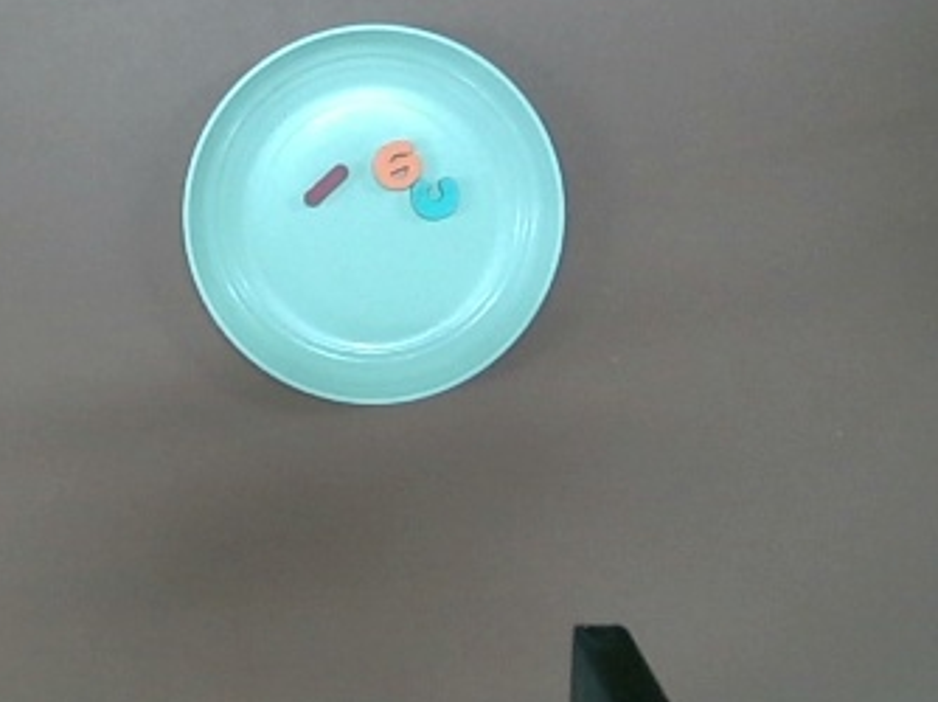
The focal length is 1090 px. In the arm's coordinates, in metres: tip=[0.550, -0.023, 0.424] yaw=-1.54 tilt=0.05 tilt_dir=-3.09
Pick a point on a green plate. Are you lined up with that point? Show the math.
Green plate: pixel (360, 301)
Where the gripper would land: (303, 247)
Gap right in the image ≈ 0.030 m
Gap up in the image ≈ -0.030 m
Image right, in the arm's axes = (cos(yaw), sin(yaw)) = (cos(-1.54), sin(-1.54)) = (0.031, -1.000)
Image up, in the arm's axes = (-sin(yaw), cos(yaw)) = (1.000, 0.031)
Move = gap right · image right + gap up · image up = 0.030 · (0.031, -1.000) + (-0.030) · (1.000, 0.031) = (-0.029, -0.031) m
Target = tip + move = (0.550, -0.023) + (-0.029, -0.031) = (0.521, -0.054) m
Length of the move = √((-0.029)² + (-0.031)²) = 0.042 m
Lined up (within 0.02 m)? 0.042 ≥ 0.02, so no
